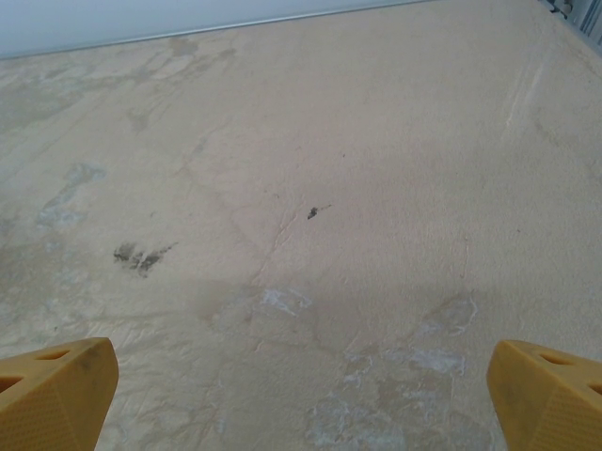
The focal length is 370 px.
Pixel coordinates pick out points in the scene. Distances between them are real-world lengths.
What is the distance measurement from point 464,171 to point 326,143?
0.086m

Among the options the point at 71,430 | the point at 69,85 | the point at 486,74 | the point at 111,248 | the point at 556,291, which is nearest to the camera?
the point at 71,430

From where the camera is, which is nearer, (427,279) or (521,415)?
(521,415)

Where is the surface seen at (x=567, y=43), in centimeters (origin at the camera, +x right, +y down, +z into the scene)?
(20.8, -13.9, 28.4)

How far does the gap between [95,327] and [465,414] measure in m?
0.168

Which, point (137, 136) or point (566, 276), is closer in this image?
point (566, 276)

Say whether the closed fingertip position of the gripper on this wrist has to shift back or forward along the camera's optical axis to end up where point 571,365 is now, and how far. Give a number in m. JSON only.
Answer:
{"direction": "back", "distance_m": 0.018}

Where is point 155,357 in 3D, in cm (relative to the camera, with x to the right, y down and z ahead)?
(-6.5, 6.1, 16.7)

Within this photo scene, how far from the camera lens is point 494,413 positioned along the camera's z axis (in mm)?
138

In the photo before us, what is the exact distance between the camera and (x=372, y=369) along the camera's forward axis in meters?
0.153

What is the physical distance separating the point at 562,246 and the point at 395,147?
106 millimetres

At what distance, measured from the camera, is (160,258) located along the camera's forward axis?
0.201 meters

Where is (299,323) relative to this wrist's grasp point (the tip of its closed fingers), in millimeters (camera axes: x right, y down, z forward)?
(0, 12, 75)

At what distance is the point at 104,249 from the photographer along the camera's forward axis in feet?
0.686

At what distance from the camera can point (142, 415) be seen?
0.152 meters

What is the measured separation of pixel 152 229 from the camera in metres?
0.214

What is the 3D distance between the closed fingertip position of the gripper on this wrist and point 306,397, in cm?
6.7

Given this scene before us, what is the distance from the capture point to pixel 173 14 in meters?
0.421

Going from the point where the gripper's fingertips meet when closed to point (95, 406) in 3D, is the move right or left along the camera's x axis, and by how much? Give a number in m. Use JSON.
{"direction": "left", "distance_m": 0.049}

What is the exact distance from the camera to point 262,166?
237 millimetres

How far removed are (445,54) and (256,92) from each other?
154 mm

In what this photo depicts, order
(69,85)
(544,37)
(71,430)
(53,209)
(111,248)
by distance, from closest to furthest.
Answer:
(71,430) < (111,248) < (53,209) < (544,37) < (69,85)

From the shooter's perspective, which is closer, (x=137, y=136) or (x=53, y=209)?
(x=53, y=209)

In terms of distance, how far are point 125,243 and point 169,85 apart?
0.166 meters

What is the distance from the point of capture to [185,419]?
5.87 inches

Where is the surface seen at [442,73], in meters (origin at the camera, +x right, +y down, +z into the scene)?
(0.109, -0.113, 0.278)

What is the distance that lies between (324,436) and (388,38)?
12.17 inches
